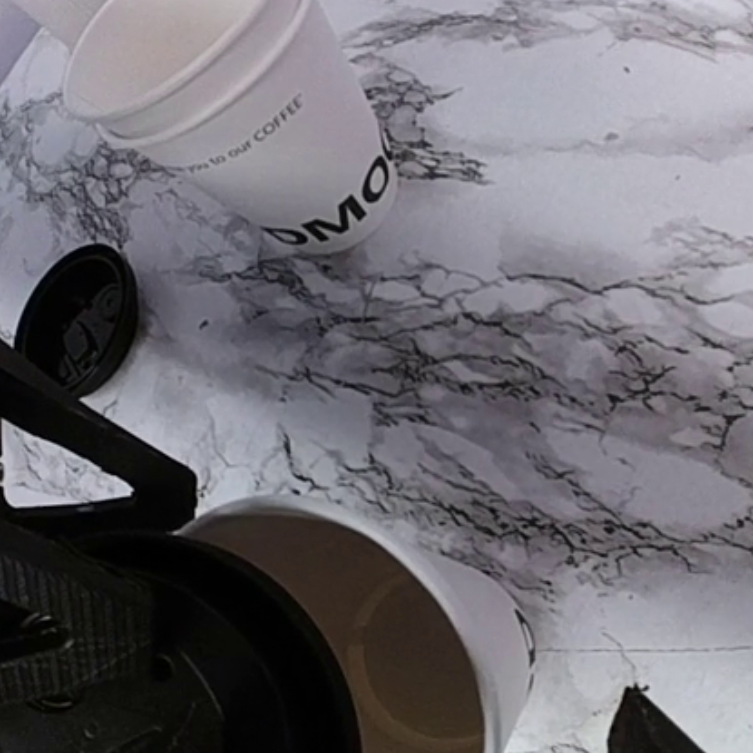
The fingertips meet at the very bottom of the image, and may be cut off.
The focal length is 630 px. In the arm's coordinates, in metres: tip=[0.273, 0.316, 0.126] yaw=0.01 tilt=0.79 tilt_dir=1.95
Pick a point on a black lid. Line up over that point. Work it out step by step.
Black lid: at (80, 320)
Where the gripper would land: (426, 729)
Gap right in the image ≈ -0.235 m
Gap up in the image ≈ 0.165 m
Image right, in the arm's axes = (cos(yaw), sin(yaw)) = (cos(0.01), sin(0.01)) = (1.000, 0.010)
Image up, in the arm's axes = (-sin(yaw), cos(yaw)) = (-0.010, 1.000)
Move = gap right · image right + gap up · image up = -0.235 · (1.000, 0.010) + 0.165 · (-0.010, 1.000) = (-0.237, 0.163) m
Target = tip + move = (0.273, 0.316) + (-0.237, 0.163) = (0.036, 0.479) m
Length of the move = √((-0.237)² + 0.163²) = 0.288 m
Lined up before the move (within 0.02 m)? 0.288 ≥ 0.02, so no
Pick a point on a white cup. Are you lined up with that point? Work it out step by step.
White cup: at (229, 84)
Where the gripper would land: (426, 729)
Gap right in the image ≈ -0.052 m
Gap up in the image ≈ 0.157 m
Image right, in the arm's axes = (cos(yaw), sin(yaw)) = (cos(0.01), sin(0.01)) = (1.000, 0.010)
Image up, in the arm's axes = (-sin(yaw), cos(yaw)) = (-0.010, 1.000)
Move = gap right · image right + gap up · image up = -0.052 · (1.000, 0.010) + 0.157 · (-0.010, 1.000) = (-0.054, 0.156) m
Target = tip + move = (0.273, 0.316) + (-0.054, 0.156) = (0.219, 0.472) m
Length of the move = √((-0.054)² + 0.156²) = 0.165 m
Lined up (within 0.02 m)? 0.165 ≥ 0.02, so no
